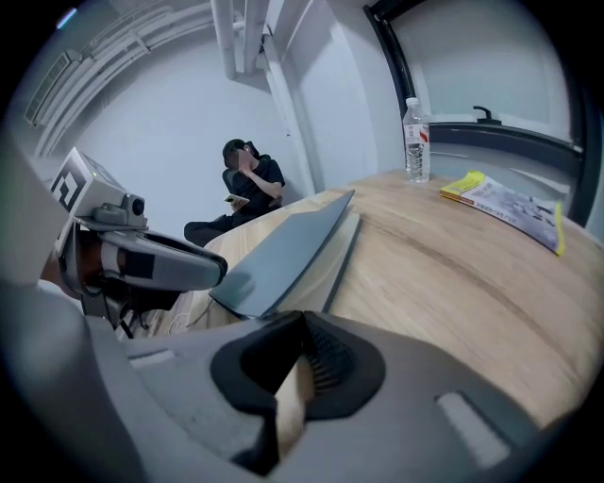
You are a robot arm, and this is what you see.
> Work out how far pixel (319,319) is from the camera's viewpoint. In m, please. Number only.
0.091
> Q: distance between pixel (260,195) and pixel (427,263) (m)? Number only.
1.114
> Compare the depth of pixel (253,223) and pixel (301,174); which is closer to the camera?
pixel (253,223)
> In terms of distance from the camera, does pixel (260,195) exceed pixel (334,290)? Yes or no?
Yes.
> What is the distance between the camera and pixel (346,264) (m)? Number only.
0.165
